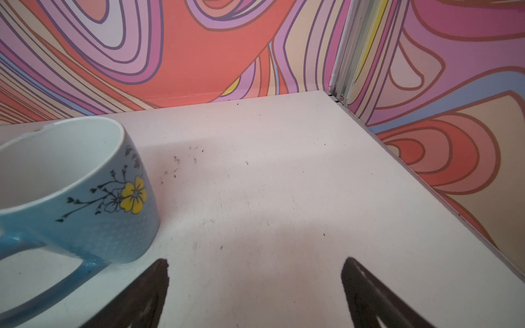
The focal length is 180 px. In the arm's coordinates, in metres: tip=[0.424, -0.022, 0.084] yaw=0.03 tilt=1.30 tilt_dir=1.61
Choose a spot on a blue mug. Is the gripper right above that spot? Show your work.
Blue mug: at (79, 206)
Going straight down, the gripper lands at: (252, 306)
Error right in the image ≈ -0.094 m
Error up in the image ≈ 0.026 m
Image right, in the arm's axes = (cos(yaw), sin(yaw)) = (cos(0.03), sin(0.03)) = (1.000, 0.030)
Image up, in the arm's axes = (-sin(yaw), cos(yaw)) = (-0.030, 1.000)
Move = error right * image right + error up * image up = -0.094 * (1.000, 0.030) + 0.026 * (-0.030, 1.000) = (-0.095, 0.023) m
Target = tip + move = (0.424, -0.022) + (-0.095, 0.023) = (0.329, 0.001) m
Length of the move = sqrt((-0.095)^2 + 0.023^2) = 0.098 m
Lined up (within 0.02 m)? 0.098 >= 0.02, so no
